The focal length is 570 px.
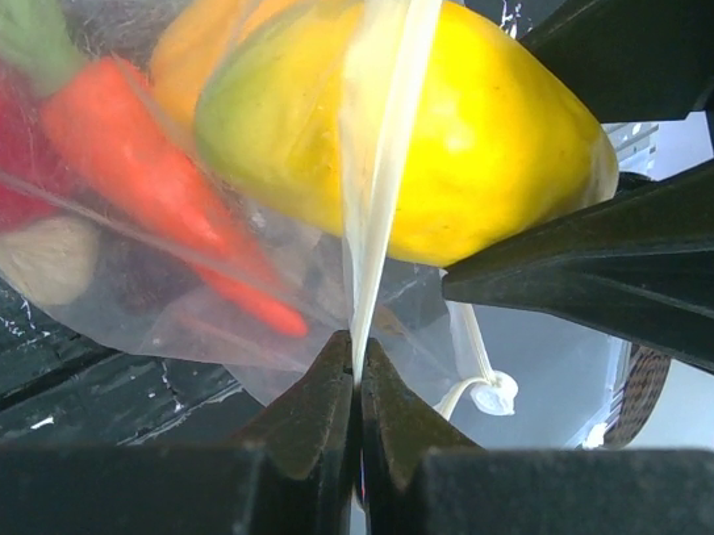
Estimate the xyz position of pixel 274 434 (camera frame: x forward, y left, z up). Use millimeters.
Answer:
(82, 12, -24)

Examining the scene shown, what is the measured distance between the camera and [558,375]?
788mm

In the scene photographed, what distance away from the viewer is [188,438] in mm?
394

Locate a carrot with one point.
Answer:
(145,179)

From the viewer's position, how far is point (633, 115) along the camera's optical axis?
174 mm

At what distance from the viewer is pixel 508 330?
0.65m

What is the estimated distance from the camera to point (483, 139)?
0.12 metres

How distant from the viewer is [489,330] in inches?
24.49

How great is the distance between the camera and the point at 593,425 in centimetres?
96.5

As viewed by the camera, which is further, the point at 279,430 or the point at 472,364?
the point at 472,364

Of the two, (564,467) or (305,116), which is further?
(305,116)

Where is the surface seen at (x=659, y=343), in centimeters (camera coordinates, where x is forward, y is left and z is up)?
(14.3, -7.7, -2.0)

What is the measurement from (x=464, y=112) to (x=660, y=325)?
7.9 cm

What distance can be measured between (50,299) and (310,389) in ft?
0.83

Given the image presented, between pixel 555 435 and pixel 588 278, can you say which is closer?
pixel 588 278

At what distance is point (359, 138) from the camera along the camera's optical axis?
0.11 metres

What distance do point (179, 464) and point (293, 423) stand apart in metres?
0.05

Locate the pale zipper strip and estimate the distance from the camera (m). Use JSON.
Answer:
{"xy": [383, 151], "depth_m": 0.106}

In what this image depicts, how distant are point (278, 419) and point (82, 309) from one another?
266 mm
